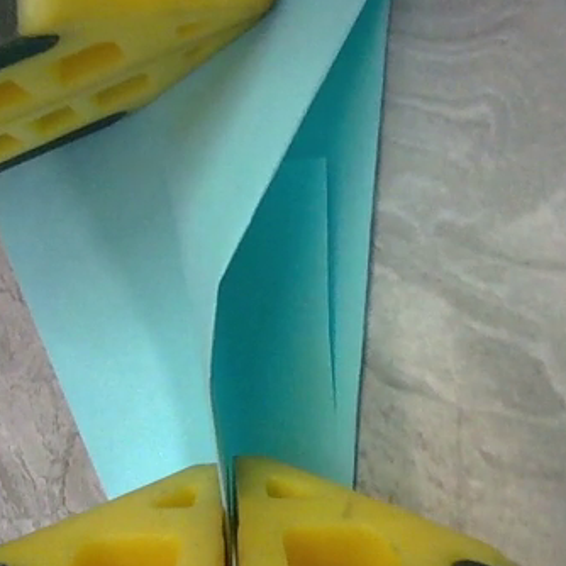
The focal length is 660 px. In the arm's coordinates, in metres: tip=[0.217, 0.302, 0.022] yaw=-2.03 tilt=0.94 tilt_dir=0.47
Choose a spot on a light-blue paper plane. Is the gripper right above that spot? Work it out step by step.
Light-blue paper plane: pixel (185, 243)
Going straight down, the gripper lands at: (274, 481)
Offset right in the image ≈ -0.018 m
Offset up in the image ≈ 0.037 m
Image right, in the arm's axes = (cos(yaw), sin(yaw)) = (cos(-2.03), sin(-2.03)) = (-0.443, -0.896)
Image up, in the arm's axes = (-sin(yaw), cos(yaw)) = (0.896, -0.443)
Move = offset right × image right + offset up × image up = -0.018 × (-0.443, -0.896) + 0.037 × (0.896, -0.443) = (0.041, 0.000) m
Target = tip + move = (0.217, 0.302) + (0.041, 0.000) = (0.258, 0.302) m
Distance to move = √(0.041² + 0.000²) = 0.041 m
Lined up (within 0.02 m)? 0.041 ≥ 0.02, so no
